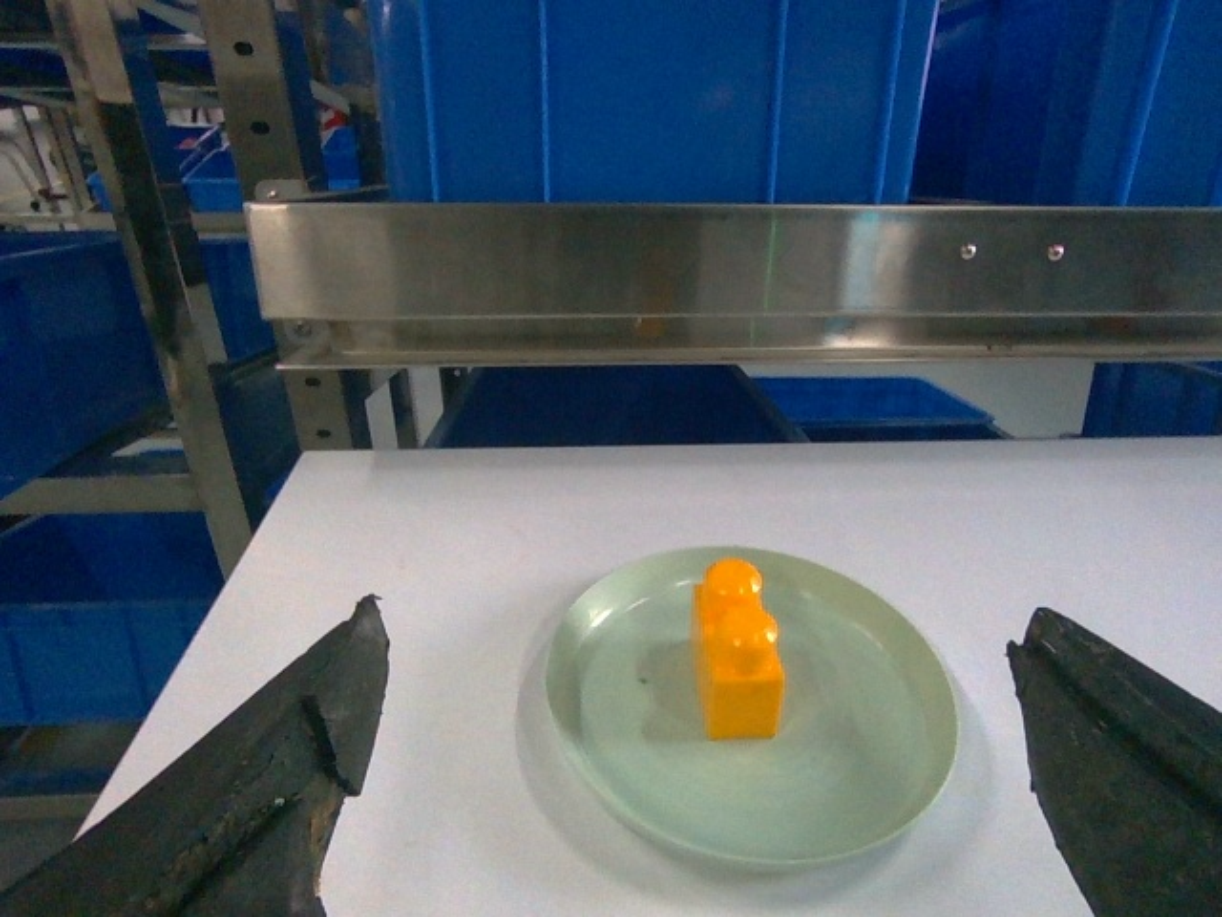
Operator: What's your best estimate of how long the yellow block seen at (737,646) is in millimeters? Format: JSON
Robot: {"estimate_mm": 77}
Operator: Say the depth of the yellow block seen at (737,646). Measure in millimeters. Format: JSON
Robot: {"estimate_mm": 310}
